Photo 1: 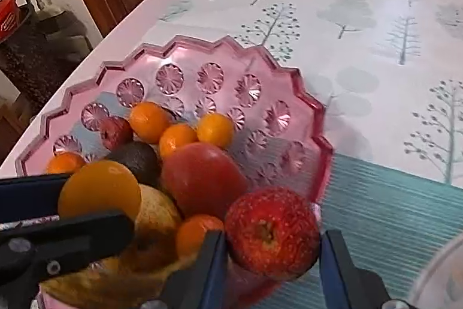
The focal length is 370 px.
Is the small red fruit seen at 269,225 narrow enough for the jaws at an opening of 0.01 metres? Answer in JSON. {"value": false}
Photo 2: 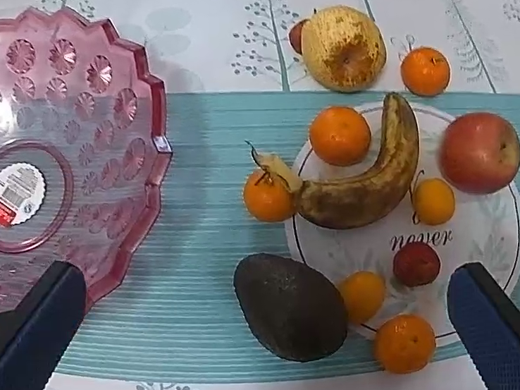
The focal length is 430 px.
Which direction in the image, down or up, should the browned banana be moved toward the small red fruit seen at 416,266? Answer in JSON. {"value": "down"}
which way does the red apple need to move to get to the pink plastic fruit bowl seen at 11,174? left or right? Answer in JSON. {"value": "left"}
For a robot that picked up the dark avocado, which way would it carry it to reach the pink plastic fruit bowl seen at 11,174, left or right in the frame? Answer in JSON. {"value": "left"}
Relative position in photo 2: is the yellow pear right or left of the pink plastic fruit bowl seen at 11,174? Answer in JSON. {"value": "right"}
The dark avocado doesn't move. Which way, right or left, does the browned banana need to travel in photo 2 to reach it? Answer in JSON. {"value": "left"}
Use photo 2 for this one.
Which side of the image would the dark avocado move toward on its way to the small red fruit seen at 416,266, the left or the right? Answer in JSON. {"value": "right"}
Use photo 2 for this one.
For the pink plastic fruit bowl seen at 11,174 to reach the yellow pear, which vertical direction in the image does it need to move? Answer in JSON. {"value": "up"}
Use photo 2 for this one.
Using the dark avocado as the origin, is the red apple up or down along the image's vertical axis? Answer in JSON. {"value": "up"}
